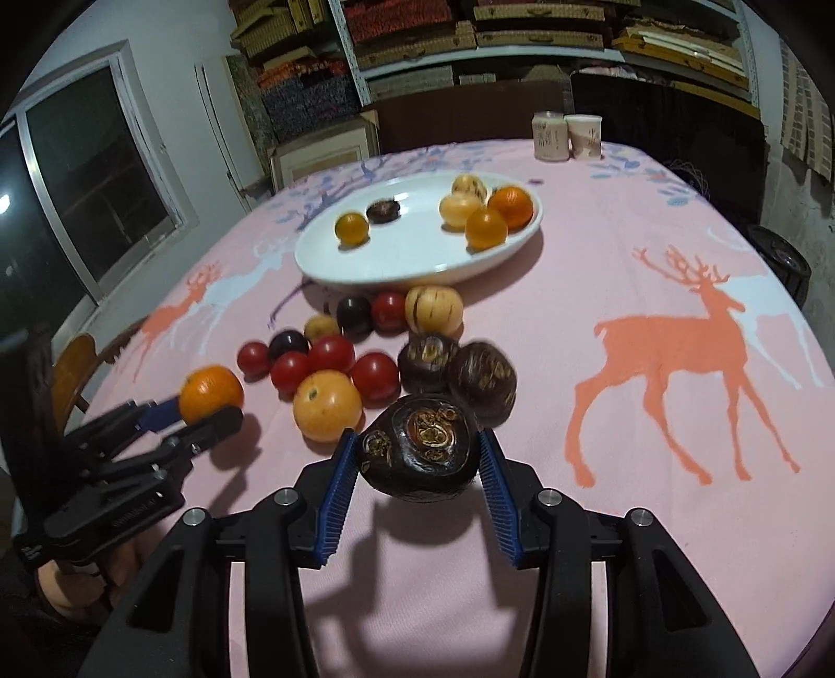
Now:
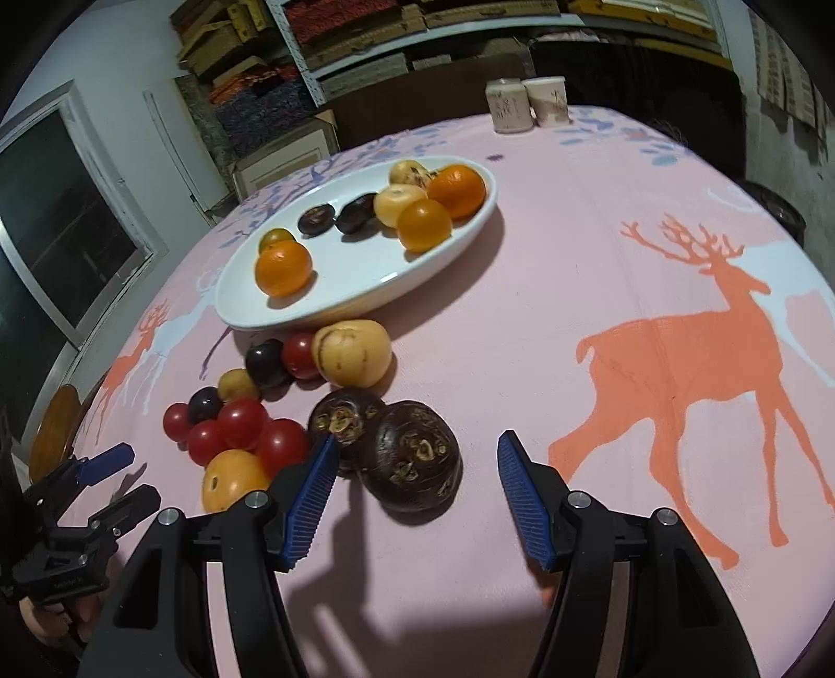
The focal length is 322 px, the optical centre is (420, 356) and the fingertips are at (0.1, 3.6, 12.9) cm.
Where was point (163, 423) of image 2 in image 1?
[237, 357]
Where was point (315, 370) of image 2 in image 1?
[402, 320]
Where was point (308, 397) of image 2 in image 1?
[388, 343]
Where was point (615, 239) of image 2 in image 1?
[627, 259]
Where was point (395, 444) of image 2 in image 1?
[481, 361]
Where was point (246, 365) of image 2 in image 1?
[335, 313]
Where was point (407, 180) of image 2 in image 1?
[468, 191]
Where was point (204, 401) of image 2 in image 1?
[288, 339]
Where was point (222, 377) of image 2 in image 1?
[310, 321]
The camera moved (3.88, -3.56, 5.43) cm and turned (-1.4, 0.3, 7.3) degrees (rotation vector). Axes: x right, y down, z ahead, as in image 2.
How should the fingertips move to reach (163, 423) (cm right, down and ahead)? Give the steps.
Match in image 1: (237, 357)
Lens distortion: too large to triangulate
Estimated depth ≈ 17.5 cm
Right of the camera ≈ -18.7 cm
Down from the camera ≈ 4.9 cm
Offset = (right, down, depth) - fingertips = (-18.7, 4.9, 17.5) - (0.1, 3.6, 12.9) = (-18.8, 1.3, 4.6) cm
Between the fingers? no
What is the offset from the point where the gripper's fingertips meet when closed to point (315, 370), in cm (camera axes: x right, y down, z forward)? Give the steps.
Match in image 1: (402, 320)
Lens distortion: small
With the camera's turn undone = (402, 320) rotated by (1.4, -0.3, -7.3) degrees = (395, 315)
Parallax in x = 395 - 315 = 80 px
Pixels from centre = 395 - 420 = -25 px
Depth = (focal length · move right - pixels from centre · move ahead) / parallax = (322 · 3.88 - (-25) · 5.43) / 80 = (1249.36 - (-135.75)) / 80 = 1385.11 / 80 = 17.3 cm
Right of the camera ≈ -5.9 cm
Down from the camera ≈ 0.8 cm
Offset = (right, down, depth) - fingertips = (-5.9, 0.8, 17.3) - (0.1, 3.6, 12.9) = (-6.0, -2.8, 4.4) cm
Between the fingers? no
